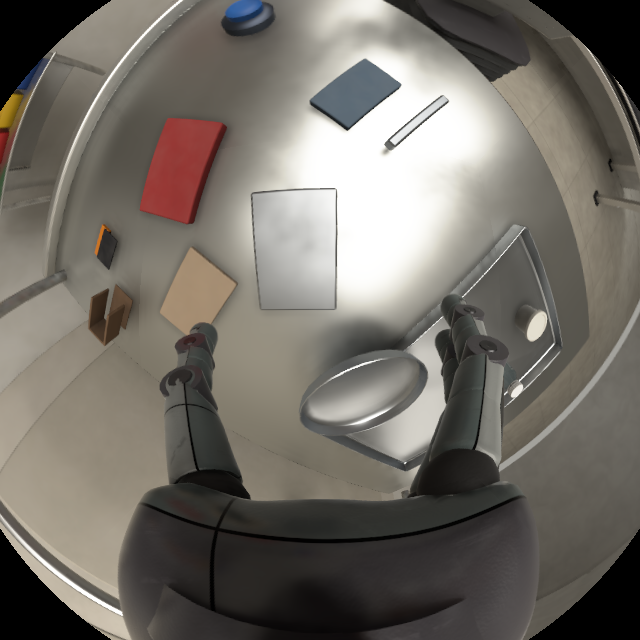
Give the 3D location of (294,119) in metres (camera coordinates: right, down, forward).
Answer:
(-0.035, -0.277, 0.231)

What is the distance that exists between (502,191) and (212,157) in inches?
17.98

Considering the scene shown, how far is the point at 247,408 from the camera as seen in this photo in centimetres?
46.4

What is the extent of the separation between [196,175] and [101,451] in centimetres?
78.2

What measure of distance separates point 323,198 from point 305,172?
0.047 meters

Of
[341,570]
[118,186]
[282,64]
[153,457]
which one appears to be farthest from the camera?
[153,457]

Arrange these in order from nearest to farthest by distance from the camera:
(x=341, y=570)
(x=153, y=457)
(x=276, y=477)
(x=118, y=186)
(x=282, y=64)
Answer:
(x=341, y=570) < (x=282, y=64) < (x=118, y=186) < (x=153, y=457) < (x=276, y=477)

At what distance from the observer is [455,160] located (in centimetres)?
24.4

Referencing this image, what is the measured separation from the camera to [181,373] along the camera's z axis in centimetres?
7.9

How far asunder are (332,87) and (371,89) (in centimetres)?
5.3

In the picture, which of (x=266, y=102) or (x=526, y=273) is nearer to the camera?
(x=266, y=102)

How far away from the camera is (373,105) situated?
8.13 inches

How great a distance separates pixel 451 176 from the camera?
257 millimetres

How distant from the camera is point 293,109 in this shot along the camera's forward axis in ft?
0.734

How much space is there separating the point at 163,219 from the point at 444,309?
1.323ft

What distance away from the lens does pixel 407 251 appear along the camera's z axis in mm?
313

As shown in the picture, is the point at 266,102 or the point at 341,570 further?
the point at 266,102

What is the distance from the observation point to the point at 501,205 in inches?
10.44

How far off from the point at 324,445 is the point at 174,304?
0.466m

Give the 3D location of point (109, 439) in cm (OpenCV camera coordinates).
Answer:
(-65.6, 37.2, 43.1)

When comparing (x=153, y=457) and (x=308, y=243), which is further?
(x=153, y=457)

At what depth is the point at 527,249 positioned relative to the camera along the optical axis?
285mm

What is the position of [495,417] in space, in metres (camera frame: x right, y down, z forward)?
(0.044, 0.024, 0.042)
